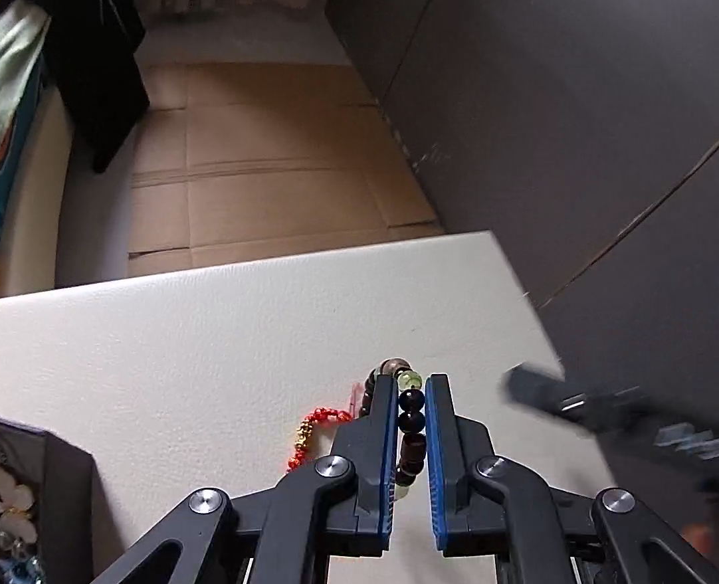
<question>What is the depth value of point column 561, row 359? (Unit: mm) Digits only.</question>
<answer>677</answer>
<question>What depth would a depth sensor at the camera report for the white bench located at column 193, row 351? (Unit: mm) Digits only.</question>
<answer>210</answer>
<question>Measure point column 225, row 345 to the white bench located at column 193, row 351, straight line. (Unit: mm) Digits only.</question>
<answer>19</answer>
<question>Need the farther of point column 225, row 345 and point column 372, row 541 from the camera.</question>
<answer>point column 225, row 345</answer>
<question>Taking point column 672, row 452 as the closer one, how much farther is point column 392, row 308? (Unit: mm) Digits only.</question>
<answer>168</answer>
